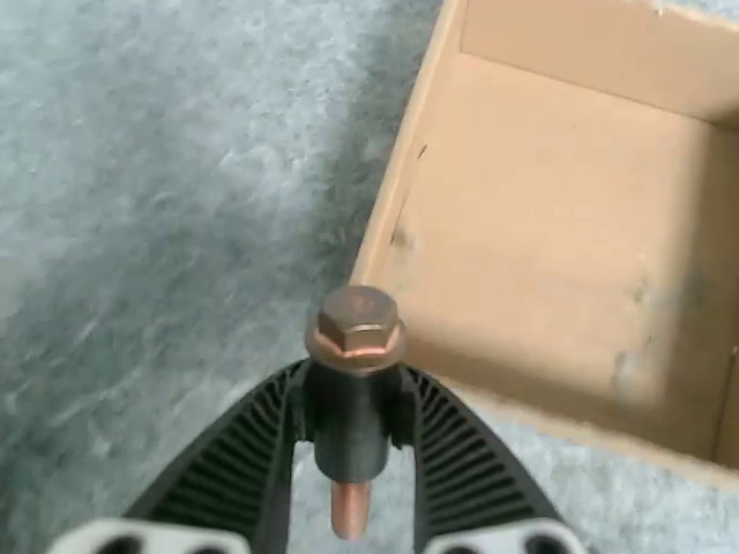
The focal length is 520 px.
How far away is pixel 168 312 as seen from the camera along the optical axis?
0.210 meters

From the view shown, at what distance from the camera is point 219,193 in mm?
226

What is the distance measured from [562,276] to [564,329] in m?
0.023

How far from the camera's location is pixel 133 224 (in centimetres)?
22.1

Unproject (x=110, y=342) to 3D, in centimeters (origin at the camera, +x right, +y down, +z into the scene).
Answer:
(-10.8, 2.6, 20.5)

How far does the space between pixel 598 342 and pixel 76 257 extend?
21.6 cm

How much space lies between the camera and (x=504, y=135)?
0.237 metres

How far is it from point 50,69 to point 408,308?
0.659 ft

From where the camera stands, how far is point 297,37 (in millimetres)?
252

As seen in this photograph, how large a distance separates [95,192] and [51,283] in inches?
1.67

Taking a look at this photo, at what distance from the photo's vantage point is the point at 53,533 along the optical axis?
0.606 feet

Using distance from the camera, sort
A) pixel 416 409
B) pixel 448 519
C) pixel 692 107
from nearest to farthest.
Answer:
pixel 448 519, pixel 416 409, pixel 692 107

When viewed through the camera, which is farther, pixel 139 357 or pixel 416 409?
pixel 139 357

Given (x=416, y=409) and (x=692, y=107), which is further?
(x=692, y=107)

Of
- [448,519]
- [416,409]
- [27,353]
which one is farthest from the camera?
[27,353]

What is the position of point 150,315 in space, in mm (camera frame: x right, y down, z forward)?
(-94, 15, 209)

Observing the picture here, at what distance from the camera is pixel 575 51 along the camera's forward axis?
0.220 meters

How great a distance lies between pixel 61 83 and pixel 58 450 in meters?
0.163

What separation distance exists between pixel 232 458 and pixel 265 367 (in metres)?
0.116

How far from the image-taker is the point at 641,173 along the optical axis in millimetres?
233

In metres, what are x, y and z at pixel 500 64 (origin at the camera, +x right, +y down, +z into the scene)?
(0.054, -0.100, 0.244)

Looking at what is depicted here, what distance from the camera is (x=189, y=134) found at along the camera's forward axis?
0.769 feet

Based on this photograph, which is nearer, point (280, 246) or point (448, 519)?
point (448, 519)
